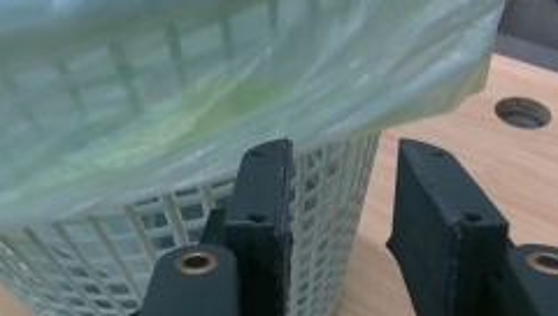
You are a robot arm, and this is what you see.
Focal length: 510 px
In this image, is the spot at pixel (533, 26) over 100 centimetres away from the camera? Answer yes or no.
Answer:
yes
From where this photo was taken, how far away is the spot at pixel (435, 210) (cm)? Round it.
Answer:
8
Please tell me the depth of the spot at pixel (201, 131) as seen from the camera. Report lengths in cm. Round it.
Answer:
15
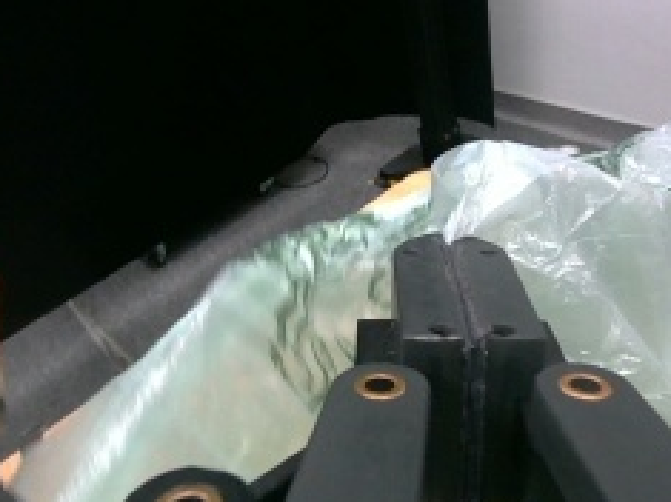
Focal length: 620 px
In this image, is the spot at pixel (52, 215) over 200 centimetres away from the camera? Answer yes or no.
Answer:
no
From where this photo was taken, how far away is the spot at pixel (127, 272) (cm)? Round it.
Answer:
171
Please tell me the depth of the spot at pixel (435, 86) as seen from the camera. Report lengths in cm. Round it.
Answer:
175
